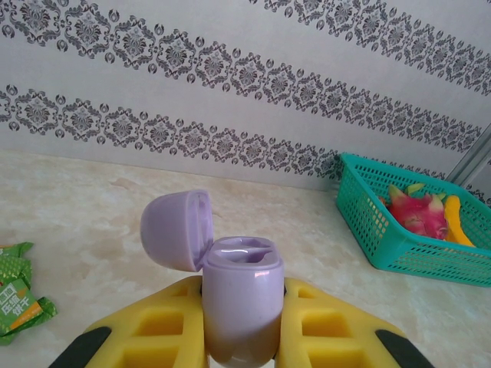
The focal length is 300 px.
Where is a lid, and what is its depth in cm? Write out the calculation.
Position in the image: (177, 228)
Opposite edges: (177, 192), (177, 269)
Size in the image = 269 − 192 = 77 px
Real size ≈ 2.2 cm
Distance = focal length × real size ÷ size in the image = 300 × 2.2 ÷ 77 = 8.6 cm
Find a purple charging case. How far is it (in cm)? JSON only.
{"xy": [242, 307], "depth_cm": 7.1}
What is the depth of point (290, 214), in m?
0.574
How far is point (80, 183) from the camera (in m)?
0.454
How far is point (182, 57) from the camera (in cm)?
45.5
